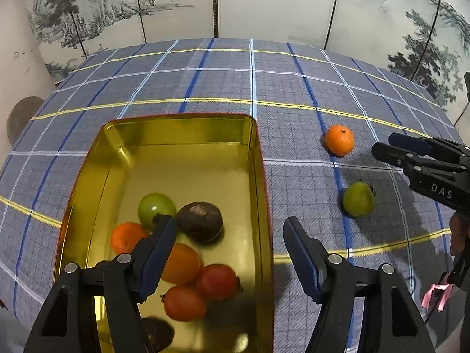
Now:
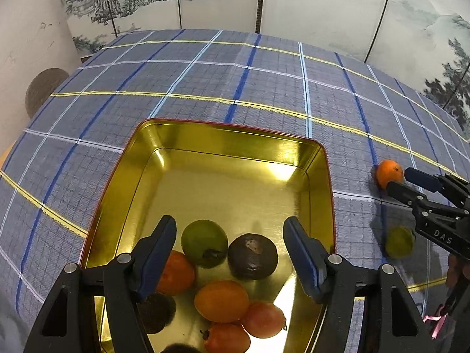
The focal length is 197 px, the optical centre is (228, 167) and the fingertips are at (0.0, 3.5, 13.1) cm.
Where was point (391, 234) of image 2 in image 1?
[348, 193]
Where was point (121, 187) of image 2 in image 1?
[90, 182]
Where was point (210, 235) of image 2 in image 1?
[159, 203]
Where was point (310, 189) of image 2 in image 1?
[254, 161]
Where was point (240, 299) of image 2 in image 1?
[192, 261]
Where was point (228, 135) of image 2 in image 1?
[176, 124]
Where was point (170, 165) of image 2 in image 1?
[134, 160]
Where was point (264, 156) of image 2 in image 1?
[210, 138]
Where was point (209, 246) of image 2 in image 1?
[157, 212]
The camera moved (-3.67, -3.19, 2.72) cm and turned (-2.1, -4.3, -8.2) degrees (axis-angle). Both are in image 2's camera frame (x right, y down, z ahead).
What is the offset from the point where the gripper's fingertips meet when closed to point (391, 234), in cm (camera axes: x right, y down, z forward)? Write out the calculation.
Match in image 1: (348, 193)
Lens distortion: too large to triangulate
Depth by eye ~ 15.8 cm
Right of the camera ~ 18.6 cm
Down from the camera ~ 7.6 cm
Offset = (right, down, depth) - fingertips = (18.6, 7.6, 15.8) - (0.0, 3.5, 13.1) = (18.6, 4.1, 2.7) cm
Between the fingers? no
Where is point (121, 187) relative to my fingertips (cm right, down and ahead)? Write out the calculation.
Match in image 1: (90, 182)
Lens distortion: too large to triangulate
Depth by eye ~ 15.6 cm
Right of the camera ~ -9.5 cm
Down from the camera ~ 1.8 cm
Offset = (right, down, depth) - fingertips = (-9.5, 1.8, 15.6) - (0.0, 3.5, 13.1) = (-9.5, -1.7, 2.5) cm
Between the fingers? no
